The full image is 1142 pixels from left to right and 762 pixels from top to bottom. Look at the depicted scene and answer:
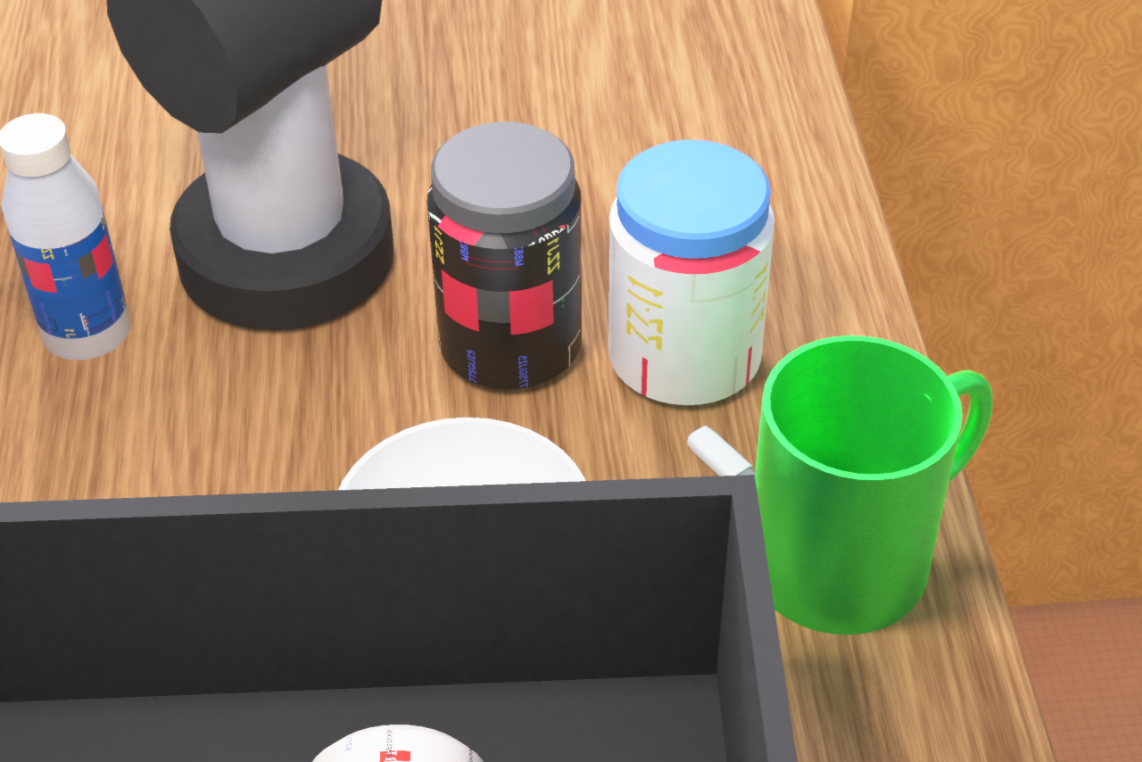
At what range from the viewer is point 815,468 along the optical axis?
71.9 cm

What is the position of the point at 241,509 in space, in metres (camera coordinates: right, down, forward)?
(-0.124, 0.048, 0.683)

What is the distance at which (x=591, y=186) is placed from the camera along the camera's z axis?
3.276 ft

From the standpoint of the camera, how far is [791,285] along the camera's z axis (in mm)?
942

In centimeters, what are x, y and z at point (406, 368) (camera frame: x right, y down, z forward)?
(-8.2, -0.6, 90.2)

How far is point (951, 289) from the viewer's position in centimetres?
153.0

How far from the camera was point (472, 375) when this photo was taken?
2.897 ft

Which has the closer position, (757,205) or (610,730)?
(610,730)

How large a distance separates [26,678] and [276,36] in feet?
0.975

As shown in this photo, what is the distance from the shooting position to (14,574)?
2.305 ft

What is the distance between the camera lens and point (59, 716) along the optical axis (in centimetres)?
75.9

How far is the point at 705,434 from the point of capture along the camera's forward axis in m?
0.857

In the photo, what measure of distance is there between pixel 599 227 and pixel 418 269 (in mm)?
101

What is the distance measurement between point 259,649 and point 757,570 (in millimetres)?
216

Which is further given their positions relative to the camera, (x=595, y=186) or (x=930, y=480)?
(x=595, y=186)

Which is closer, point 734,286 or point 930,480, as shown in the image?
point 930,480

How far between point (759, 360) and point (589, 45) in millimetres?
288
